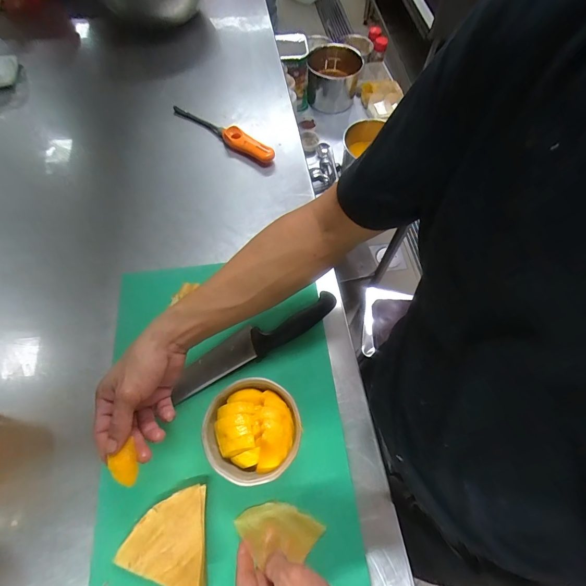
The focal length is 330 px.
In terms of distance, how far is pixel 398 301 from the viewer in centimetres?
106.9

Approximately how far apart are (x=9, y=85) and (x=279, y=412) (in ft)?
3.252

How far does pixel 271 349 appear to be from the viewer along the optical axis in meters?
0.476

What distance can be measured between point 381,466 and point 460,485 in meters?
0.148

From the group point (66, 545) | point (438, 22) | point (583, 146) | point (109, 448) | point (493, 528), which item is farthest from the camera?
point (438, 22)

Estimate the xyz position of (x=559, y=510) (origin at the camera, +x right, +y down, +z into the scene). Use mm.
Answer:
(187, 153, 232)

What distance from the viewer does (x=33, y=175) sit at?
0.637 metres

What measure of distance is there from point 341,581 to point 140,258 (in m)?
0.530

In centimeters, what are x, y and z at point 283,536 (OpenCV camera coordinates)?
(-1.0, 27.5, 37.3)

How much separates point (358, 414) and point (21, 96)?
3.291 ft

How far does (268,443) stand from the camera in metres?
0.367

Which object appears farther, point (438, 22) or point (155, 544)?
point (438, 22)

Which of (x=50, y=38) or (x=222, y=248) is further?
(x=50, y=38)

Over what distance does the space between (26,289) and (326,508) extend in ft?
1.881

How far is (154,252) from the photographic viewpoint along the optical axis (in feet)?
1.894

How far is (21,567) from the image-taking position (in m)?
0.385

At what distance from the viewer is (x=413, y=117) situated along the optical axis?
271mm

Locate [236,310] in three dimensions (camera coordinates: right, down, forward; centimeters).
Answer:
(-6.5, 2.0, 38.6)

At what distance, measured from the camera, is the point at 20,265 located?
55.8cm

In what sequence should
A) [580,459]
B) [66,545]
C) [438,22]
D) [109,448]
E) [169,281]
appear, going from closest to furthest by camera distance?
1. [580,459]
2. [109,448]
3. [66,545]
4. [169,281]
5. [438,22]

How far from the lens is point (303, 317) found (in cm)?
49.1

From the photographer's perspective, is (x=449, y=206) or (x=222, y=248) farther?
(x=222, y=248)

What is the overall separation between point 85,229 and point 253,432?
0.454 metres
